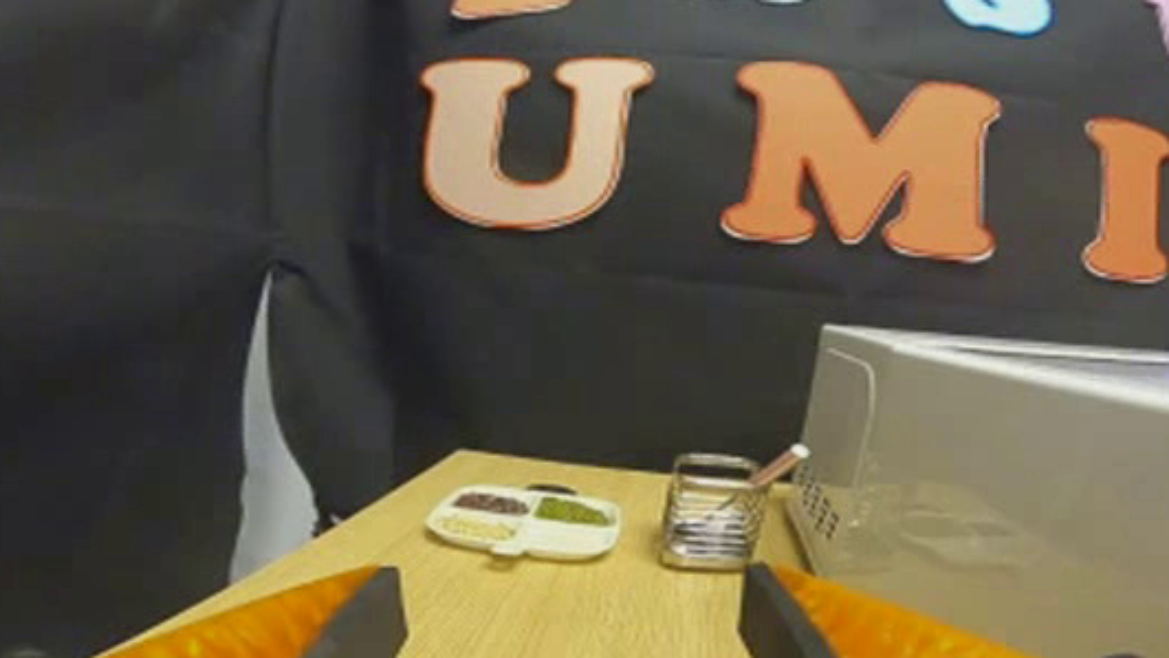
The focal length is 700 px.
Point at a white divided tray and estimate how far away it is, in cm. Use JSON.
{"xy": [511, 535], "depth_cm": 57.1}
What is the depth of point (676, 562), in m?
0.563
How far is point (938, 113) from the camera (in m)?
0.853
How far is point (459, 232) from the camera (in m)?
0.981
